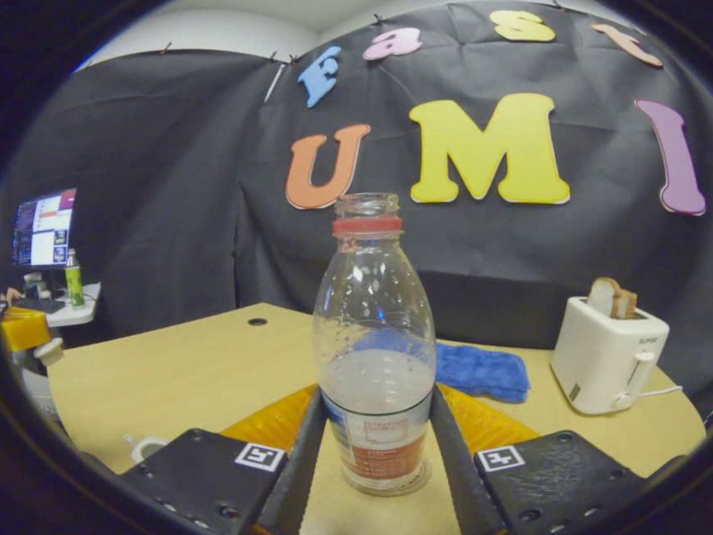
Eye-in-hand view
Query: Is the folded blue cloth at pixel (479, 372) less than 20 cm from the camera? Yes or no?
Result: No
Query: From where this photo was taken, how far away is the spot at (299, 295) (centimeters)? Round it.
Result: The camera is 88 cm from the spot at (299, 295).
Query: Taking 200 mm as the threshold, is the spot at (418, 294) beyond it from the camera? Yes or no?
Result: No
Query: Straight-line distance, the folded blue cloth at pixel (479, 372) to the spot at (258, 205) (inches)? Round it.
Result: Around 39 in, point to point.
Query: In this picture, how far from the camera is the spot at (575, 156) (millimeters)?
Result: Around 355 mm.
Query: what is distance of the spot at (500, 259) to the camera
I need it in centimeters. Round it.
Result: I'd say 48 cm.
